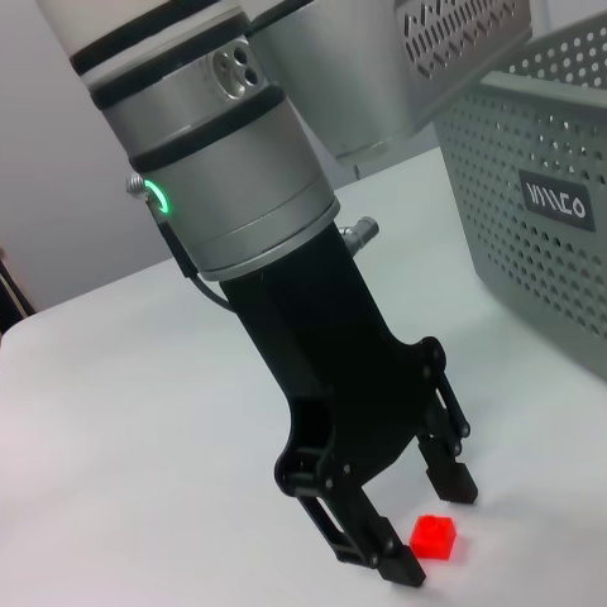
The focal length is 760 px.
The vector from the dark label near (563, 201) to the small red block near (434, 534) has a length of 6 inches.
